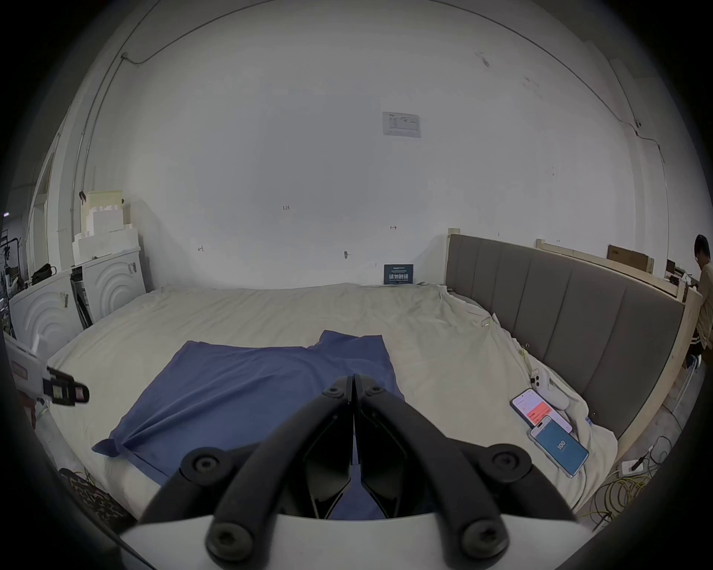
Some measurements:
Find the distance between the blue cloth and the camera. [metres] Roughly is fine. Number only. 0.37
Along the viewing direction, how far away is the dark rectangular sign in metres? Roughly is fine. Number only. 1.25
